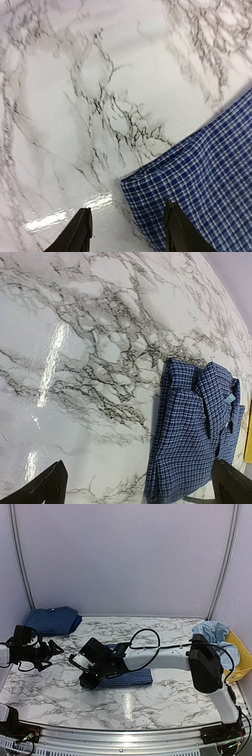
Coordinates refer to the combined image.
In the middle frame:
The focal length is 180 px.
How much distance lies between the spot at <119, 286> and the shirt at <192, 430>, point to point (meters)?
About 0.203 meters.
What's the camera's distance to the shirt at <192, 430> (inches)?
About 8.5 inches.
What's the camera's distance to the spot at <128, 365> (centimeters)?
About 19.6 centimeters.
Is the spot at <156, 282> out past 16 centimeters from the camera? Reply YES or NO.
YES.
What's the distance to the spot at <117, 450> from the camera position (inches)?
About 7.3 inches.
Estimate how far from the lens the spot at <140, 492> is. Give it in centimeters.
About 20.7 centimeters.
